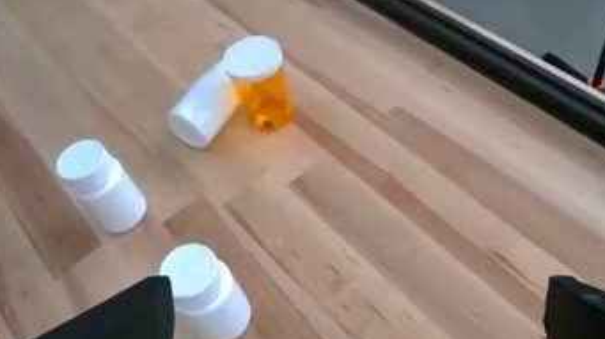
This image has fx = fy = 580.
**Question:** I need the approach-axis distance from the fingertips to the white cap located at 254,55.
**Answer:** About 35.1 cm, forward only.

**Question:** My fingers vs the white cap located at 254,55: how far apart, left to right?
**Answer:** I'd say 5.6 cm to the left.

